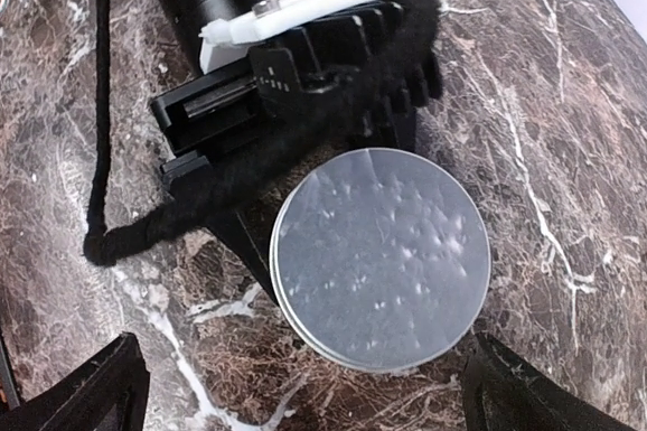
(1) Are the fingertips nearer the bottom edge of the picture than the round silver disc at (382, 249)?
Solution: yes
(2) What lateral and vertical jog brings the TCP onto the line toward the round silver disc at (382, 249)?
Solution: 0.027m to the right, 0.004m up
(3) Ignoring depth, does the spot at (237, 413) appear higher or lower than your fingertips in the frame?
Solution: lower
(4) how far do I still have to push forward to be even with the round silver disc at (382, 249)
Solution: 0.044m
